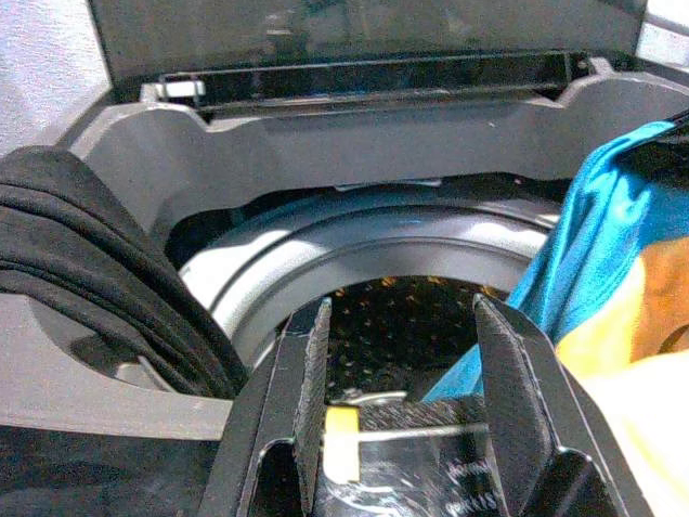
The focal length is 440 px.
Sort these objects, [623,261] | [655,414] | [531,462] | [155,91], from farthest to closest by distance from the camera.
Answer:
[155,91], [623,261], [655,414], [531,462]

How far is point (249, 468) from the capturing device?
0.064 metres

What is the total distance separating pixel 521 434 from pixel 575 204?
0.416 feet

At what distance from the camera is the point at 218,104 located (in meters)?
0.334

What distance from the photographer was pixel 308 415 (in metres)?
0.076

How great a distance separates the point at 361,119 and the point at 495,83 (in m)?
0.118

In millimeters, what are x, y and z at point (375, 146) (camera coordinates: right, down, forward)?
(26, -93, 367)

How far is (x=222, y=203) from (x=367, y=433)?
0.920 feet

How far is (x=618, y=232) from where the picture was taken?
0.170 m

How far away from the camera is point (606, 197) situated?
0.553 ft

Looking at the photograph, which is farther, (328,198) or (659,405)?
(328,198)

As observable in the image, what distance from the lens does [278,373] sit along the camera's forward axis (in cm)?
8.0

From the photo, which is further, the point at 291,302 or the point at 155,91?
the point at 291,302

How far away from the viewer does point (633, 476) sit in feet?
0.208

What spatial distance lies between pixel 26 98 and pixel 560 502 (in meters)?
0.604

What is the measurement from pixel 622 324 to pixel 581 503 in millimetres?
137

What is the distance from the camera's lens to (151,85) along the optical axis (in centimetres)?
32.1

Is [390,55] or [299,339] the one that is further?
[390,55]

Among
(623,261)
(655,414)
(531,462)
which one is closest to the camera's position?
(531,462)

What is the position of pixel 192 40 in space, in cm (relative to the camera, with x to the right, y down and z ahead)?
(-11.2, -16.0, 32.2)

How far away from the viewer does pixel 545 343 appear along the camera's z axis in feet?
0.283

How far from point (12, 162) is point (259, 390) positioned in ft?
0.649

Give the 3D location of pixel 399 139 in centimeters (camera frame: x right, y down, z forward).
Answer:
(4.5, -9.9, 36.5)
